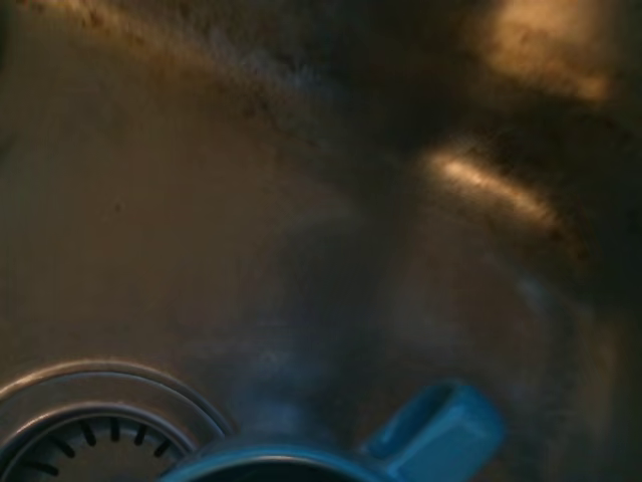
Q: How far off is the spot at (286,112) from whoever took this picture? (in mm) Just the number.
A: 229
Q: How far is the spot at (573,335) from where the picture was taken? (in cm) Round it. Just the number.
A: 23
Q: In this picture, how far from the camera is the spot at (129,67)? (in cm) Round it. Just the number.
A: 22
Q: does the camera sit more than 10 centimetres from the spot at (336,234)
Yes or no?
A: Yes
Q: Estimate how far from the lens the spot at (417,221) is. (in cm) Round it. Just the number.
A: 23
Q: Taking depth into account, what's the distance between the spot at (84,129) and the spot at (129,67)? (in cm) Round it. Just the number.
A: 3
